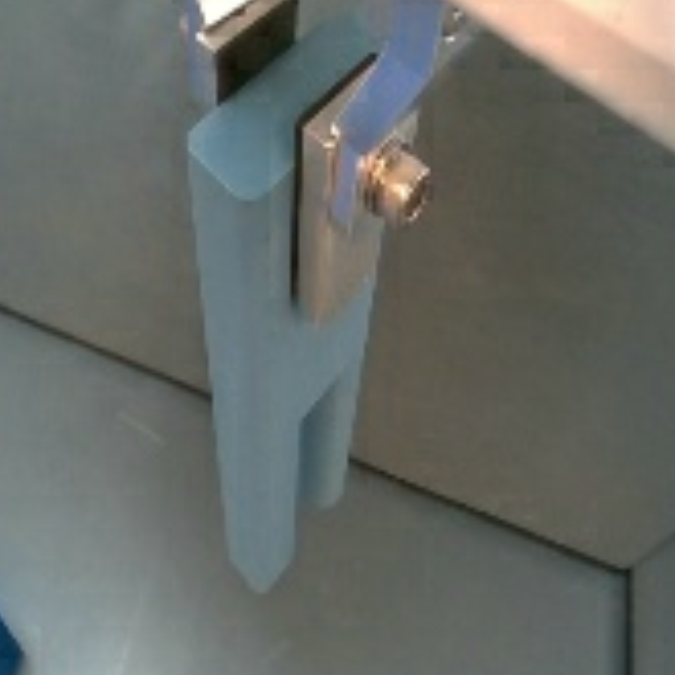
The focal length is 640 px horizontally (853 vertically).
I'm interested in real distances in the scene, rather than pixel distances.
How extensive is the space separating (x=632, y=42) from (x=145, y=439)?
0.33 m

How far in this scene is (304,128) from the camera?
0.392 feet

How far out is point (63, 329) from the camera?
1.228 feet

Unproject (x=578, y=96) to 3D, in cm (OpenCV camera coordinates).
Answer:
(11.7, -8.9, 33.1)

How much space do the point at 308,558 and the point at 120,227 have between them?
0.18 metres

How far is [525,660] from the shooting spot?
1.126 ft

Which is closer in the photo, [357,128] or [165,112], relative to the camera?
[357,128]

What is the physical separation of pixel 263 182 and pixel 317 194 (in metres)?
0.01

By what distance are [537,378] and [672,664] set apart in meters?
0.12

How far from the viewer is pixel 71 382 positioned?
1.205 feet

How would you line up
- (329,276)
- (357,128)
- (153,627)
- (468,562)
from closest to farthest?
(357,128) < (329,276) < (153,627) < (468,562)

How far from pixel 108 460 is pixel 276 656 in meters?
0.12

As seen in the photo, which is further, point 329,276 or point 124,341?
point 124,341

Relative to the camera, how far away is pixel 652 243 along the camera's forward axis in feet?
1.11

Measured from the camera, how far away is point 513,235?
344 mm

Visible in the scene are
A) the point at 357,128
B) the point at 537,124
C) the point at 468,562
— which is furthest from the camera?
the point at 468,562

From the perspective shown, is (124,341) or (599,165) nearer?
(599,165)

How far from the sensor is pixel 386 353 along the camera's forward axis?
36.0 centimetres

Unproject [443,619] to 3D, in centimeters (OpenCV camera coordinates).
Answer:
(5.6, 11.3, 34.5)

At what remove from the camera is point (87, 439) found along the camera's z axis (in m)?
0.35

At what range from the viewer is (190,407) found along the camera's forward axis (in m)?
0.37

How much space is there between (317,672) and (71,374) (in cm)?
19.3

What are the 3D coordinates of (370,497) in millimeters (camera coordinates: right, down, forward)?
(18, 69, 369)
